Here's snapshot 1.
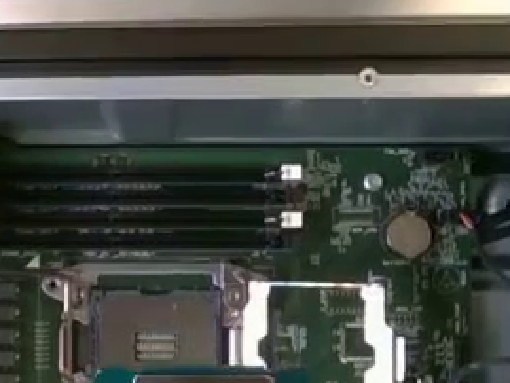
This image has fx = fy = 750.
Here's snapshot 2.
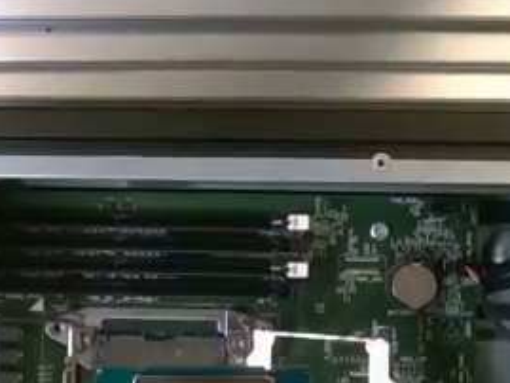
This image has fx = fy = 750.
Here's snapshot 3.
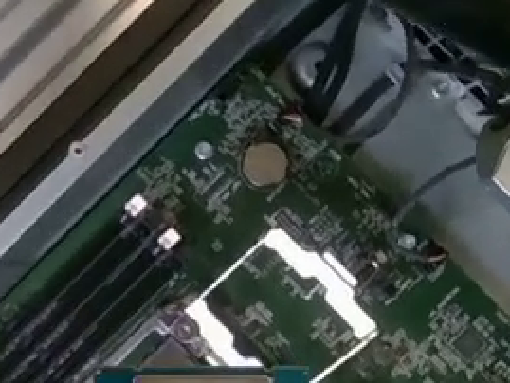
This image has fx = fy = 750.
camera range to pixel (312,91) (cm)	36.1
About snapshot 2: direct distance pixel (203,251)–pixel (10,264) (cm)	8.8
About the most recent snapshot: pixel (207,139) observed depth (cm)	34.3
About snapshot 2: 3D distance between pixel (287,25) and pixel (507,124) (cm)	19.1
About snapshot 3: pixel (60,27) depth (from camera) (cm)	36.1
